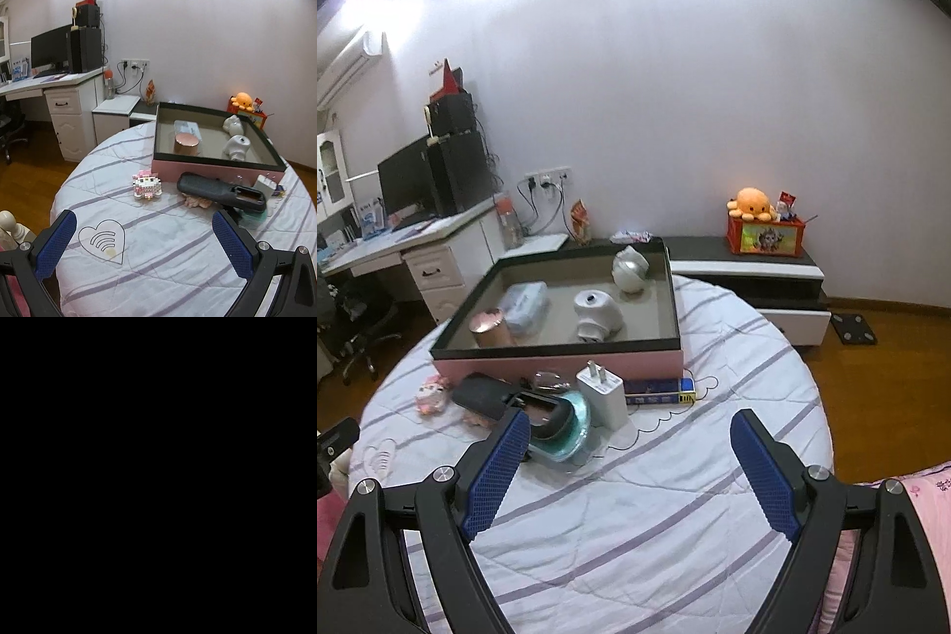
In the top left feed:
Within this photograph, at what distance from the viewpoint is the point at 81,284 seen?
5.35 inches

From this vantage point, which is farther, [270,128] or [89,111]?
[270,128]

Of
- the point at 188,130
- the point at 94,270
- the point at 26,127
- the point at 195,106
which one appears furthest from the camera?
the point at 26,127

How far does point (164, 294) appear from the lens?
5.56 inches

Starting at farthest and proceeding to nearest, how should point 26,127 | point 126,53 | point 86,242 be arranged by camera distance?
point 26,127 → point 126,53 → point 86,242

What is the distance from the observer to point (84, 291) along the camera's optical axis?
0.427 ft

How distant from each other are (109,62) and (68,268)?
1.511 metres

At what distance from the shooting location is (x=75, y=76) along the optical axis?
92.3 centimetres

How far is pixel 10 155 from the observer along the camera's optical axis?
125.3 cm

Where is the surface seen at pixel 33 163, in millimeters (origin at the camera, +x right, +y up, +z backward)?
(-1179, -38, -1226)

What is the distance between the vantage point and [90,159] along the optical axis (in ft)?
1.013

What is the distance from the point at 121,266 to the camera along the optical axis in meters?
0.163

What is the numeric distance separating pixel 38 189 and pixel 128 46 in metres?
1.391

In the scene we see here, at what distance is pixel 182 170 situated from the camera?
0.269 m

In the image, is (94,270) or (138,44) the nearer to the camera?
(94,270)

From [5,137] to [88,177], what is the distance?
1741mm

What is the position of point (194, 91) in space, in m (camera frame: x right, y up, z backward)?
(0.325, 0.583, -1.334)

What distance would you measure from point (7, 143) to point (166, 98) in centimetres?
172.7

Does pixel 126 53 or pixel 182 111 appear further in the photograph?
pixel 126 53

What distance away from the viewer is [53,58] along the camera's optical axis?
1058 mm

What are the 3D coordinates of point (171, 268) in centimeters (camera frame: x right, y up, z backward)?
(1.9, -13.4, -16.8)

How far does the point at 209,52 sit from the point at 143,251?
1417 millimetres

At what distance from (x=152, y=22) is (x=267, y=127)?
1.446m
